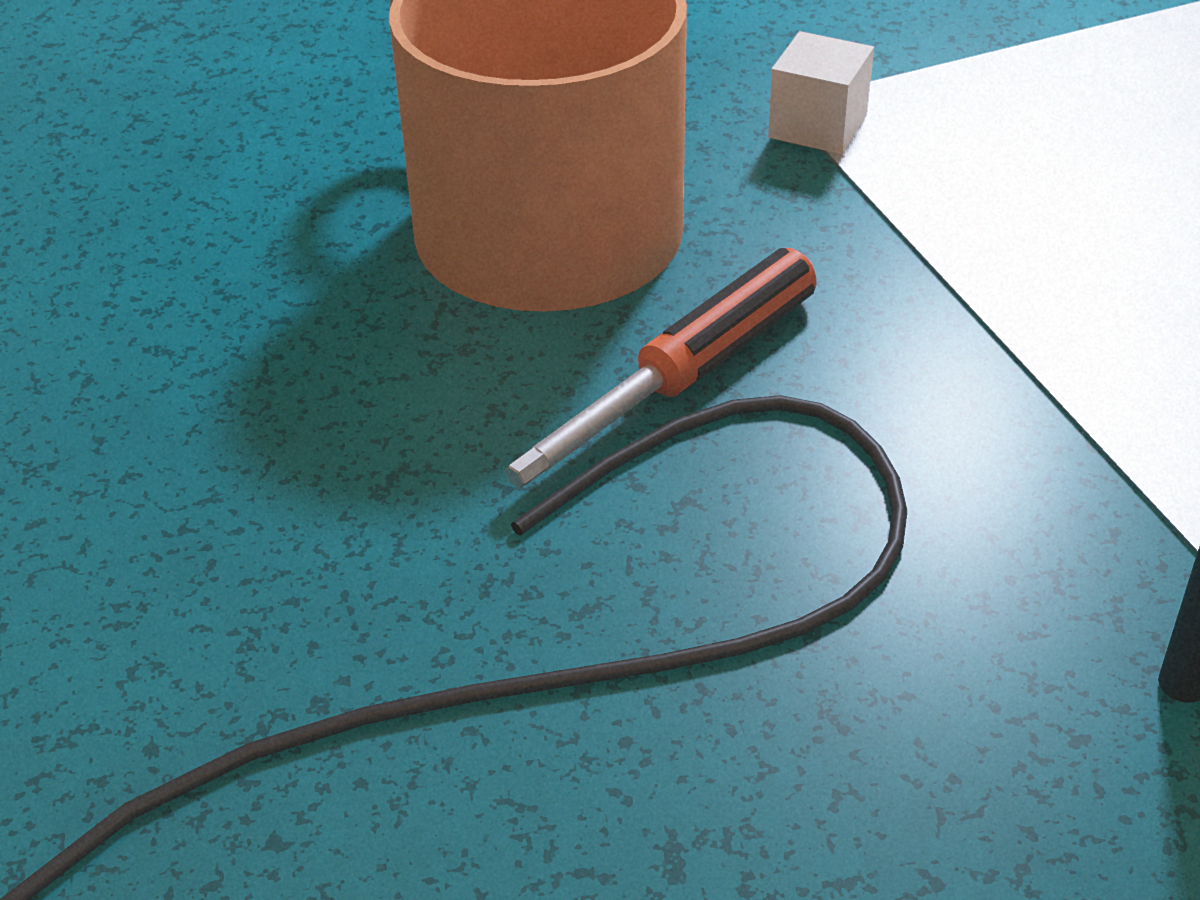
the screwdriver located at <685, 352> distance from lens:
0.497 meters
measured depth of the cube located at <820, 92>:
0.584 meters
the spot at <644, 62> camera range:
0.493 meters
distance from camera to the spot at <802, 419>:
0.499 meters
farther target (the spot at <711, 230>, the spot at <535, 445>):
the spot at <711, 230>
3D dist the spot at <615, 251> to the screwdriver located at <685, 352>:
0.050 meters
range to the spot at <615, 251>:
0.529 meters
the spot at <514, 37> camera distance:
0.567 meters
